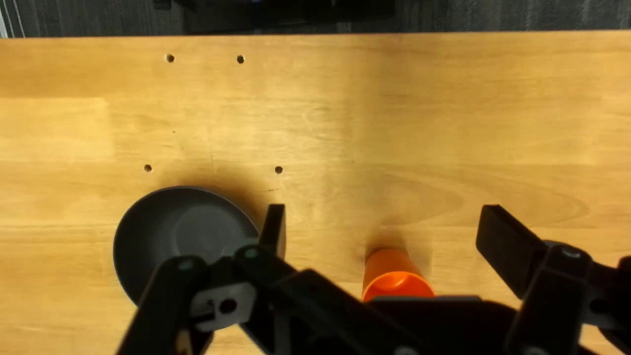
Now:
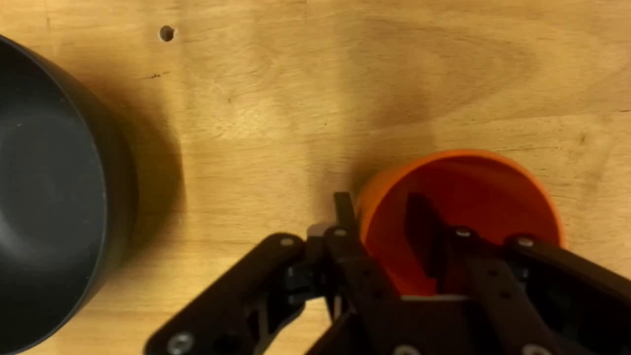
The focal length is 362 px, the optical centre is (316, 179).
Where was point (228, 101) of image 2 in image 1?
[309, 206]
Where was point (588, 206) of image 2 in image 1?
[478, 267]
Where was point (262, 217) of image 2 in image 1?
[322, 262]
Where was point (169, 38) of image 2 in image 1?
[280, 172]
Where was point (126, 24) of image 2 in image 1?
[256, 163]
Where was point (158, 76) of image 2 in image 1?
[272, 190]
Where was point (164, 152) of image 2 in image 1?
hidden
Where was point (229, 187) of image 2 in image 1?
[306, 247]
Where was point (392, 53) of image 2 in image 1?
[394, 191]
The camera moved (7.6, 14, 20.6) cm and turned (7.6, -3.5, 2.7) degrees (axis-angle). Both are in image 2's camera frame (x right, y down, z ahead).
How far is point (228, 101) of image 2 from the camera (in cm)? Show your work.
Match in image 1: (309, 206)
Lens distortion: small
Corrected for the turn = (309, 206) rotated by (-7.6, 3.5, -2.7) degrees = (334, 255)
Parallax in y = 255 − 101 = 154 px
Pixels from centre = 255 − 179 = 76 px
Depth = (focal length × move down − pixels from centre × move ahead) / parallax = (362 × 14 − 76 × 20.6) / 154 = (5068 − 1565.6) / 154 = 3502.4 / 154 = 22.7 cm
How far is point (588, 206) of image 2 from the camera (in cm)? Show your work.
Match in image 1: (478, 267)
Lens distortion: small
Corrected for the turn = (478, 267) rotated by (-7.6, 3.5, -2.7) degrees = (518, 315)
Parallax in y = 315 − 206 = 109 px
Pixels from centre = 315 − 179 = 136 px
Depth = (focal length × move down − pixels from centre × move ahead) / parallax = (362 × 14 − 136 × 20.6) / 109 = (5068 − 2801.6) / 109 = 2266.4 / 109 = 20.8 cm
